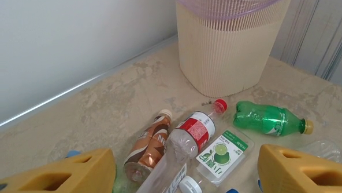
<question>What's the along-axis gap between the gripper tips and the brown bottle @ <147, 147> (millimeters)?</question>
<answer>The forward offset of the brown bottle @ <147, 147> from the gripper's fingertips along the tool axis is 227 mm.</answer>
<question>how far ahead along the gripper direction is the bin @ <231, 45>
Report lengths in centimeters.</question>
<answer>Ignoring sideways offset, the bin @ <231, 45> is ahead of the fingertips along the tool axis by 37.6 cm.</answer>
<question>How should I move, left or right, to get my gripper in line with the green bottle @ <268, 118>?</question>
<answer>From the hand's current position, the green bottle @ <268, 118> is to the right.</answer>
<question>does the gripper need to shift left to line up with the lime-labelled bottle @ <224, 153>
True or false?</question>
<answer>false</answer>
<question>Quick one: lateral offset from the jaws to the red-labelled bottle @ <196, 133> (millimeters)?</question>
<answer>I need to move sideways to line up with the red-labelled bottle @ <196, 133>, and the move is 23 mm right.</answer>
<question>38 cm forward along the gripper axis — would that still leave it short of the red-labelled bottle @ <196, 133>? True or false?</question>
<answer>false</answer>
